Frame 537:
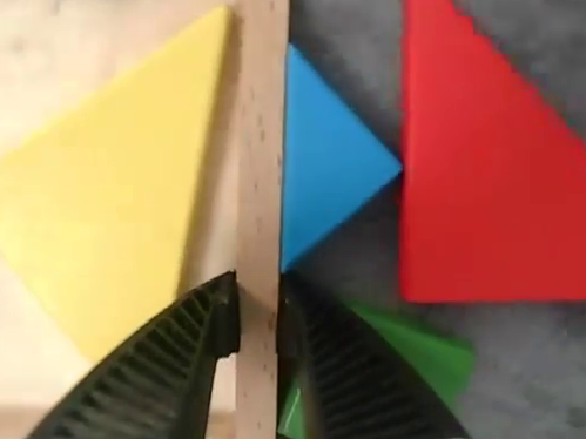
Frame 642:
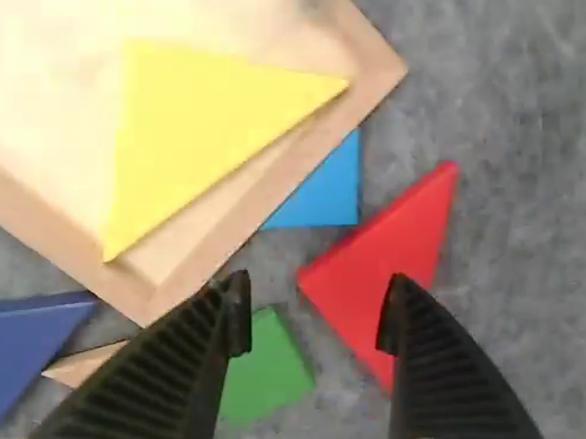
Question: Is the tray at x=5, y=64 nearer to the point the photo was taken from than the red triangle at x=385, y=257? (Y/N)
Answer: Y

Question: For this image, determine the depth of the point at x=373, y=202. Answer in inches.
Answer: approx. 7 inches

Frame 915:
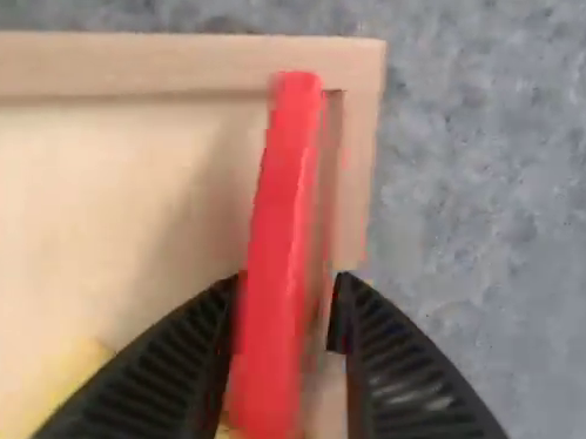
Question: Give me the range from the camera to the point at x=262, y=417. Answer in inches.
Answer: approx. 4 inches

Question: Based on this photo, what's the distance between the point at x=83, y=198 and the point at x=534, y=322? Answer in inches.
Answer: approx. 6 inches

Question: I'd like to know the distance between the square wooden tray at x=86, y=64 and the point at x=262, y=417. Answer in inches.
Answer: approx. 3 inches

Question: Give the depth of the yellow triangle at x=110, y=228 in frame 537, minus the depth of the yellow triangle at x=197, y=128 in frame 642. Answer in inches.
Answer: -2 inches

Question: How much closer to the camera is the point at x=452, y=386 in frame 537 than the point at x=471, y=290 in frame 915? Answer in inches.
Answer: 2 inches

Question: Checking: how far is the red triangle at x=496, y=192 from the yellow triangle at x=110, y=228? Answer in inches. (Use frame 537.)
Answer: approx. 3 inches

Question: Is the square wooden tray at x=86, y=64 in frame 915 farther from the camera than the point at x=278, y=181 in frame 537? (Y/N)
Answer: N

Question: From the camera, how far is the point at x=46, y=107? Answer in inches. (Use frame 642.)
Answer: approx. 6 inches

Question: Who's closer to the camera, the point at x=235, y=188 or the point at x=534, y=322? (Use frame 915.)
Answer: the point at x=235, y=188

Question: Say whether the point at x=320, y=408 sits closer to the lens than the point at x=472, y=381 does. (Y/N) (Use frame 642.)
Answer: N

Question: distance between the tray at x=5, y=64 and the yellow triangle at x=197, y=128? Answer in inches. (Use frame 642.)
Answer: approx. 2 inches

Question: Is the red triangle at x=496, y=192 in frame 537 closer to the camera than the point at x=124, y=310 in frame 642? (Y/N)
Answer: Y

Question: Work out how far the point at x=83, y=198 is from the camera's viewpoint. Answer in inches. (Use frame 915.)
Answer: approx. 4 inches

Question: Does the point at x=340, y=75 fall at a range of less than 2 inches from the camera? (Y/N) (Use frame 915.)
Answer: N

